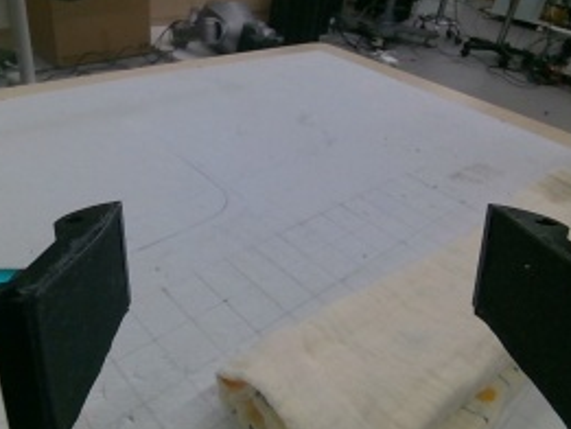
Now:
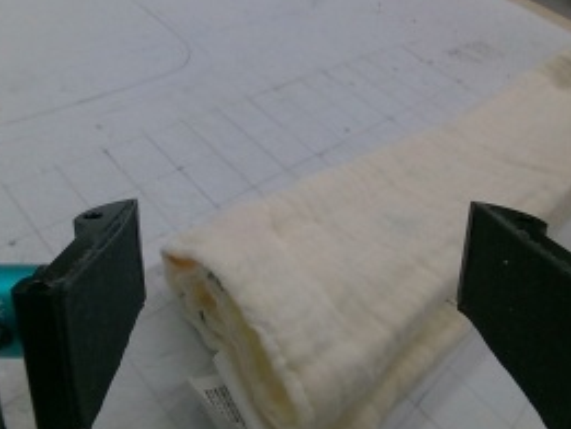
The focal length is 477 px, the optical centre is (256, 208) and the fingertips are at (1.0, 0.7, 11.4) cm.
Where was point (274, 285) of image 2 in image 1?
[309, 400]
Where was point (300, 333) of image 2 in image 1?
out of view
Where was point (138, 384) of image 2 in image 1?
out of view
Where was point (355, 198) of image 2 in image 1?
[373, 319]
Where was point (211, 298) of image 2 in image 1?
[258, 413]
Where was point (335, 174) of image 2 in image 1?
[355, 298]
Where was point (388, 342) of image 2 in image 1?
out of view
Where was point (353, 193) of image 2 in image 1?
[371, 315]
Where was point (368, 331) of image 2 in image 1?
out of view
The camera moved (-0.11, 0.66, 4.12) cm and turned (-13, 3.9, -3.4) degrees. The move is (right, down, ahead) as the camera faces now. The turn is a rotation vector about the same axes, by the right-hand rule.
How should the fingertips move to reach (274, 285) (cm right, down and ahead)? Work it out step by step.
In image 1: (309, 400)
Lens distortion: small
Corrected for the turn = (309, 400) rotated by (13, -3.9, 3.4) degrees = (266, 284)
Parallax in x = 266 - 274 = -8 px, too small to triangulate
Estimated depth ≈ 12.7 cm
Right of the camera = (x - centre x) * depth / focal length = (274 - 256) * 12.7 / 477 = 0.5 cm
Down from the camera = (y - centre y) * depth / focal length = (285 - 208) * 12.7 / 477 = 2.1 cm
From the fingertips = (right, down, depth) - fingertips = (0.5, 2.1, 12.7) - (1.0, 0.7, 11.4) = (-0.5, 1.4, 1.3) cm
Between the fingers? maybe
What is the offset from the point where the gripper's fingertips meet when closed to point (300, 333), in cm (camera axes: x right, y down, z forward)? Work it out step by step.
In image 1: out of view, so can't triangulate
Estimated depth ≈ 11.9 cm
Right of the camera = (x - centre x) * depth / focal length = (300 - 256) * 11.9 / 477 = 1.1 cm
Down from the camera = (y - centre y) * depth / focal length = (333 - 208) * 11.9 / 477 = 3.1 cm
From the fingertips = (right, down, depth) - fingertips = (1.1, 3.1, 11.9) - (1.0, 0.7, 11.4) = (0.1, 2.4, 0.5) cm
Between the fingers? no
